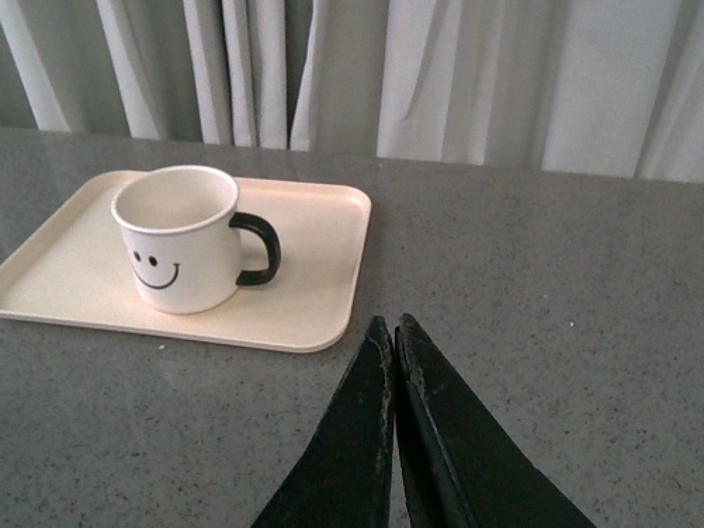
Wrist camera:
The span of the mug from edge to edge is 96 mm.
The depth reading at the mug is 475 mm.
